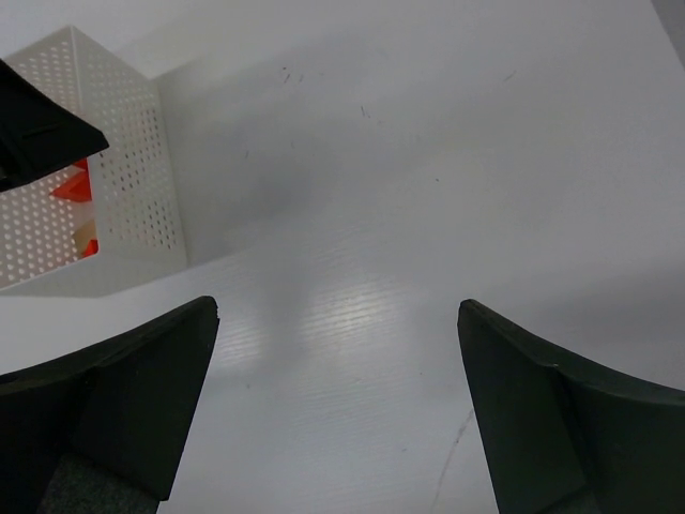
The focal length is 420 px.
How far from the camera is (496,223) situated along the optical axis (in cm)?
32.5

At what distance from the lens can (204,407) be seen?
0.374 meters

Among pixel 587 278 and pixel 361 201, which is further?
pixel 361 201

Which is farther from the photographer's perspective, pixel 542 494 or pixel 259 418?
pixel 259 418

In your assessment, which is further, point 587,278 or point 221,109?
point 221,109

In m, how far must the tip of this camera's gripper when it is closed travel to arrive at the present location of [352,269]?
0.203

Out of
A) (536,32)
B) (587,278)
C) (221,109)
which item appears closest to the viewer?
(587,278)

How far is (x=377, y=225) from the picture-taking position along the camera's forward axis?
351 mm

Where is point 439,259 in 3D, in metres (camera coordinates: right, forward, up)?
(0.069, 0.333, -0.005)

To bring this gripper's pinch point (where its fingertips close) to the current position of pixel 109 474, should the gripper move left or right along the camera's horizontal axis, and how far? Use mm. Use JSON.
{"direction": "left", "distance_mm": 44}

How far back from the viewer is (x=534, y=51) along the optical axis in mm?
332

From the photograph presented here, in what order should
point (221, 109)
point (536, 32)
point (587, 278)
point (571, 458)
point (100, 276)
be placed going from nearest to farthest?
point (571, 458)
point (587, 278)
point (536, 32)
point (100, 276)
point (221, 109)

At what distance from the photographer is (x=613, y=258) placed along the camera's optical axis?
0.299 metres

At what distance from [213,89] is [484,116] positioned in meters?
0.261

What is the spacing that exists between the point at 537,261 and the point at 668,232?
0.290ft

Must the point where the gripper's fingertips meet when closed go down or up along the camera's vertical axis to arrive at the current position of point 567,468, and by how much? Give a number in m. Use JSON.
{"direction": "down", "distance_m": 0.019}

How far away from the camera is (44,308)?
439mm

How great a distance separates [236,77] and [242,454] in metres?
0.349

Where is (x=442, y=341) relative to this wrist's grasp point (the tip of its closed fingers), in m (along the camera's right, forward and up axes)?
(0.076, 0.176, -0.048)

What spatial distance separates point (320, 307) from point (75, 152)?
0.207 meters

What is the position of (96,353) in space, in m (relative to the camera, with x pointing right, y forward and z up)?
(-0.056, 0.092, -0.022)

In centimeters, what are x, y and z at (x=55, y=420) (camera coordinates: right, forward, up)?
(-5.0, 6.9, -2.8)

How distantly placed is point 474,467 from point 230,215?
29.3 cm

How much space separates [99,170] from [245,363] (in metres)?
0.196

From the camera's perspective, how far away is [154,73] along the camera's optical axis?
438 mm

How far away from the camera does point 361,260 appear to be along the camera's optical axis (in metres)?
0.351

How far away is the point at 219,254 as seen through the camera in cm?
38.9
